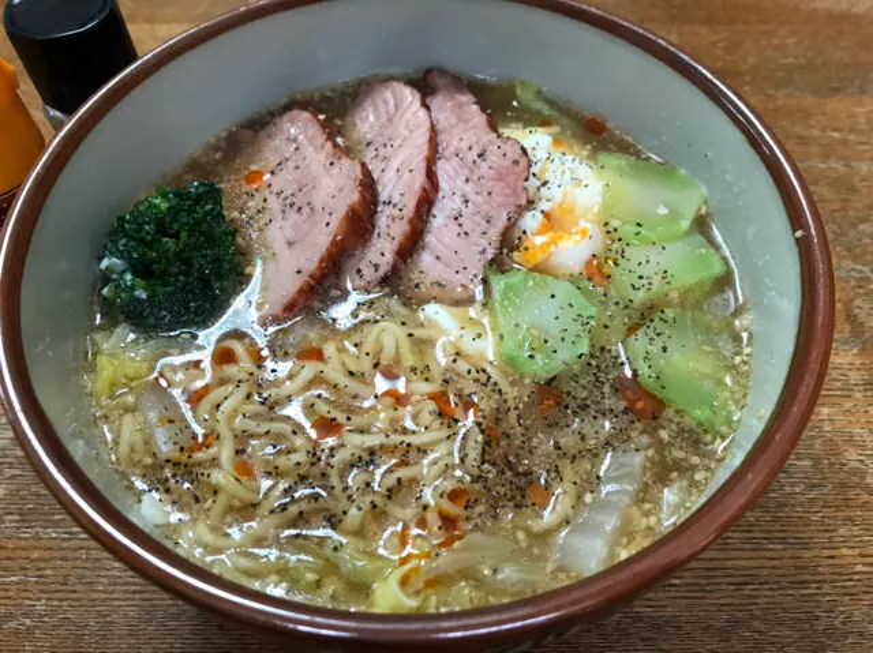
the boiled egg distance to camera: 330mm
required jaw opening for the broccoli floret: 40mm
